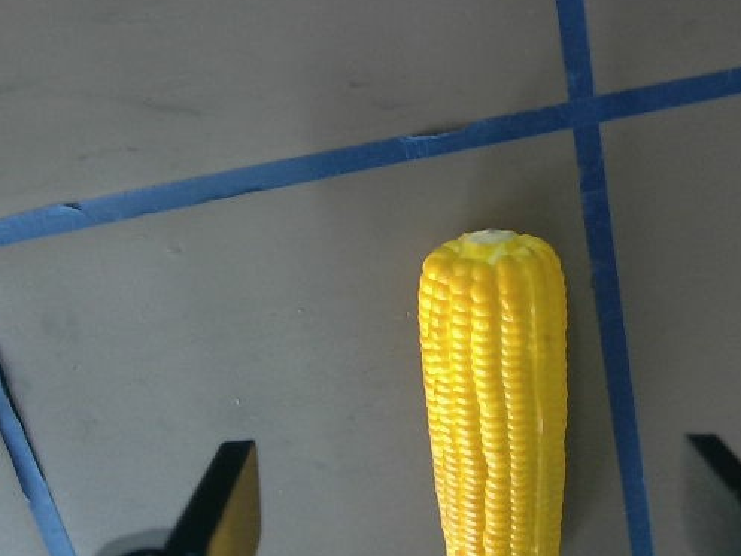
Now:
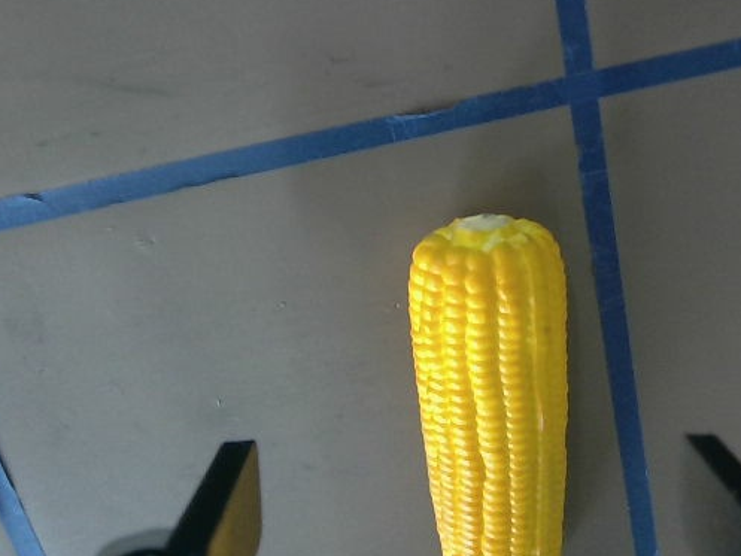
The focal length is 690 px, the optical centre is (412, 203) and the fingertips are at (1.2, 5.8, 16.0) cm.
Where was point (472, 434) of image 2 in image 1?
[476, 435]
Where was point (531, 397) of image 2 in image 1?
[531, 401]
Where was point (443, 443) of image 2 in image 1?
[448, 443]
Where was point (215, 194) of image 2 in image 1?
[240, 206]
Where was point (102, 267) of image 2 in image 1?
[133, 273]
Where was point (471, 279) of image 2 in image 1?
[477, 289]
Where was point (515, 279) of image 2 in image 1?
[517, 290]
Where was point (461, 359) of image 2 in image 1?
[466, 364]
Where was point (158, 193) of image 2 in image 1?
[188, 204]
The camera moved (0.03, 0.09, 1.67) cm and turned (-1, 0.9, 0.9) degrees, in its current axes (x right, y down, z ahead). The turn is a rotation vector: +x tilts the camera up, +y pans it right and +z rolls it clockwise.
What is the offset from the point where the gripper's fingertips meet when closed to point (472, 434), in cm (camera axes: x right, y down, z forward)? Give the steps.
Match in image 1: (476, 435)
Lens distortion: small
Without the rotation = (476, 435) rotated by (1, -0.9, -0.9) degrees = (468, 420)
Parallax in y = 420 - 434 = -14 px
Pixels from centre = 420 - 203 = 217 px
Depth = (focal length × move down - pixels from centre × move ahead) / parallax = (690 × 0.09 - 217 × 1.67) / (-14) = (62.1 - 362.39) / (-14) = -300.29 / (-14) = 21.4 cm
Right of the camera = (x - centre x) × depth / focal length = (472 - 412) × 21.4 / 690 = 1.9 cm
Down from the camera = (y - centre y) × depth / focal length = (434 - 203) × 21.4 / 690 = 7.2 cm
Offset = (right, down, depth) - fingertips = (1.9, 7.2, 21.4) - (1.2, 5.8, 16.0) = (0.7, 1.4, 5.4) cm
Between the fingers? no
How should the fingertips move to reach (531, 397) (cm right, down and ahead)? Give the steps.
Match in image 1: (531, 401)
Lens distortion: small
Without the rotation = (531, 401) rotated by (1, -0.9, -0.9) degrees = (522, 386)
Parallax in y = 386 - 397 = -11 px
Pixels from centre = 386 - 203 = 183 px
Depth = (focal length × move down - pixels from centre × move ahead) / parallax = (690 × 0.09 - 183 × 1.67) / (-11) = (62.1 - 305.61) / (-11) = -243.51 / (-11) = 22.1 cm
Right of the camera = (x - centre x) × depth / focal length = (531 - 412) × 22.1 / 690 = 3.8 cm
Down from the camera = (y - centre y) × depth / focal length = (397 - 203) × 22.1 / 690 = 6.2 cm
Offset = (right, down, depth) - fingertips = (3.8, 6.2, 22.1) - (1.2, 5.8, 16.0) = (2.6, 0.4, 6.1) cm
Between the fingers? no
